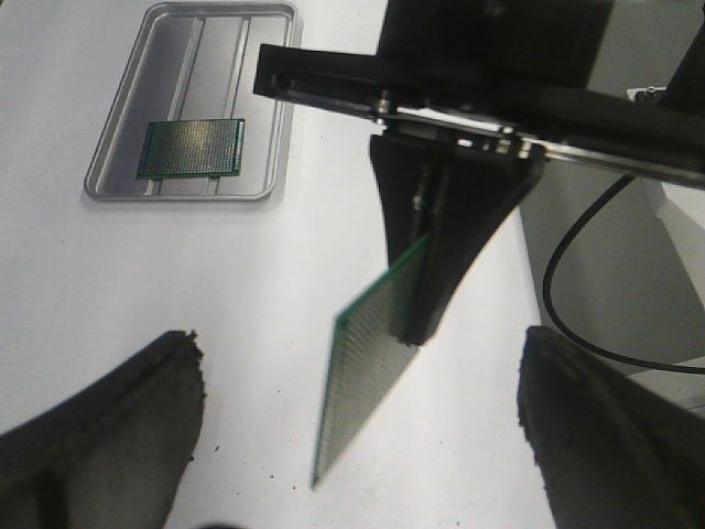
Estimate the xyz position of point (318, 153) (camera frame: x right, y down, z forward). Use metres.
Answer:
(-0.028, -0.069, 0.435)

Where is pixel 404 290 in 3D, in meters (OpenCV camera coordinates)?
(0.016, 0.016, 0.171)

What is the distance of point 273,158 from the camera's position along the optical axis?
430 mm

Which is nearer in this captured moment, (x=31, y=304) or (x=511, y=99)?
(x=511, y=99)

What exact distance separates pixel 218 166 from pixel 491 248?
8.58 inches

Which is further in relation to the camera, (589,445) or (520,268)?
(520,268)

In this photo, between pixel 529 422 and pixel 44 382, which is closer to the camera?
pixel 529 422

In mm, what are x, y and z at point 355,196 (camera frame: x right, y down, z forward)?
(1, -33, 410)

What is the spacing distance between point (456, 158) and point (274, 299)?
0.755ft

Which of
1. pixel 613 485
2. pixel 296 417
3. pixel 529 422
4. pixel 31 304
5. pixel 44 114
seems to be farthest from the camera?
pixel 44 114

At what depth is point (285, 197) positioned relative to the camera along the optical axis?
412 mm

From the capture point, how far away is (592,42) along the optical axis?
0.504 ft

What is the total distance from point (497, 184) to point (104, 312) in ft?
0.991

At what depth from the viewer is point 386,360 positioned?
0.178 metres

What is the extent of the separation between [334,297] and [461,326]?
86 millimetres

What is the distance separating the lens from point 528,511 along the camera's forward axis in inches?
11.55

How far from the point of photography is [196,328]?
358mm

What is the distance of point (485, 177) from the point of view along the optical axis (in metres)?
0.160

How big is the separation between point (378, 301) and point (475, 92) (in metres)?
0.065

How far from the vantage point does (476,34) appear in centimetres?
14.6

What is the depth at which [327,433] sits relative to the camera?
0.148 m

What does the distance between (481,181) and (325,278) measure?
225 millimetres

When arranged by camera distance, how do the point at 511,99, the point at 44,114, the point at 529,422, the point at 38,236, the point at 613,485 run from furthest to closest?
the point at 44,114 → the point at 38,236 → the point at 511,99 → the point at 529,422 → the point at 613,485
